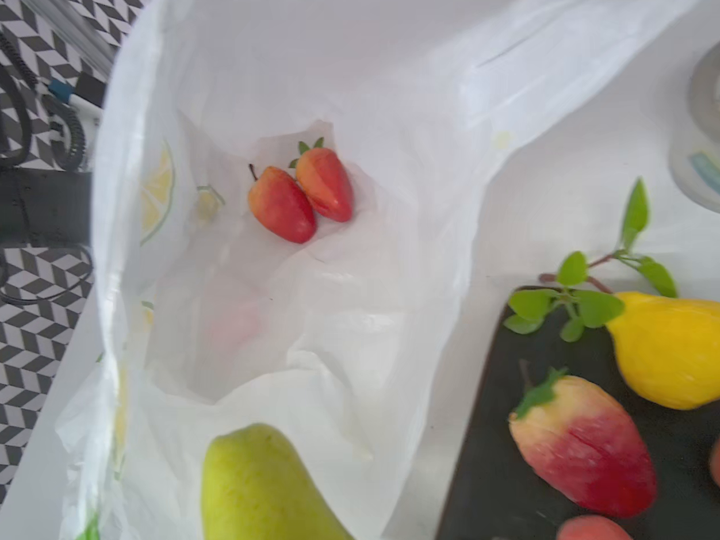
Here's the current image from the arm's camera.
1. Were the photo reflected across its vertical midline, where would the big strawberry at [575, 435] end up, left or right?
Left.
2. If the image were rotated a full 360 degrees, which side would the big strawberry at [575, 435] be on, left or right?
Right.
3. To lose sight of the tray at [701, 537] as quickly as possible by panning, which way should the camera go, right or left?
Left.
